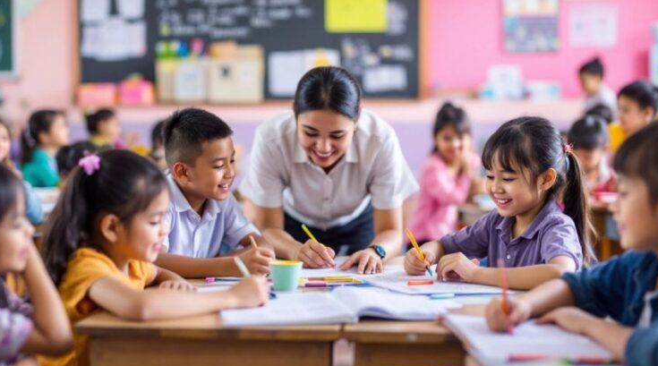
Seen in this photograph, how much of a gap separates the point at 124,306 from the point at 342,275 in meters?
0.68

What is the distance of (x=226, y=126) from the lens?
2.45m

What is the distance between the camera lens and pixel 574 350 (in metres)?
1.42

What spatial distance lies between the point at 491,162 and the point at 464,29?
4.29 metres

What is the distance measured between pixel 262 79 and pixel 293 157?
3663 millimetres

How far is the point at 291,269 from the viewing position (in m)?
1.88

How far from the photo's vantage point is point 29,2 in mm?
6428

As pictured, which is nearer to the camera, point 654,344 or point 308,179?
point 654,344

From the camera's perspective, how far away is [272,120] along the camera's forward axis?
282 centimetres

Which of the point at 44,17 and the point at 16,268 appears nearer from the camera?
the point at 16,268

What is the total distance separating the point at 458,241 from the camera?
239 centimetres

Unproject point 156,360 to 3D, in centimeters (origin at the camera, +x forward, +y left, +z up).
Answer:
(158, 31, -32)

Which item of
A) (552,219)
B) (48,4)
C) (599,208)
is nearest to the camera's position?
(552,219)

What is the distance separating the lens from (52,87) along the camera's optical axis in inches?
254

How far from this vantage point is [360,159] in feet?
9.04

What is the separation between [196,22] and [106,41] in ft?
2.20

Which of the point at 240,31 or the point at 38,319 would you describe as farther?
the point at 240,31

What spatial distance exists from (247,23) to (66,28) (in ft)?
4.37

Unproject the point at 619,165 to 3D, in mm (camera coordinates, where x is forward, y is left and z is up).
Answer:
(1497, -494, 30)

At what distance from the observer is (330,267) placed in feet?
7.51

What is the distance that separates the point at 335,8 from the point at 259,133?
371 cm

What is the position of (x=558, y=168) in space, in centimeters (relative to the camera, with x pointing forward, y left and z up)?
(222, -58, 4)

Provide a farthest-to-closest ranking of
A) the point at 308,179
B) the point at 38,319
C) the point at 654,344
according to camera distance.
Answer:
the point at 308,179
the point at 38,319
the point at 654,344
